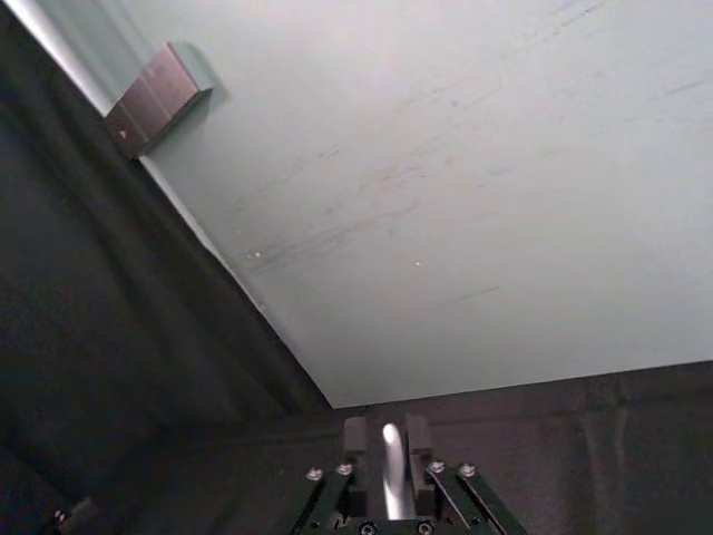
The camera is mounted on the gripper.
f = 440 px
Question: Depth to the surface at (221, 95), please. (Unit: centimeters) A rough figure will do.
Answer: 76

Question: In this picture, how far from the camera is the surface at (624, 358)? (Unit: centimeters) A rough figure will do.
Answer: 72

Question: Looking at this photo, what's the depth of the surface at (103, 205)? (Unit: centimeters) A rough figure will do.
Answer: 87

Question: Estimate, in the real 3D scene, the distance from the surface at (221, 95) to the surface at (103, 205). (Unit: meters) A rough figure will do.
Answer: 0.34

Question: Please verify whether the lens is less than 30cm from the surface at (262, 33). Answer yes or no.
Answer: no

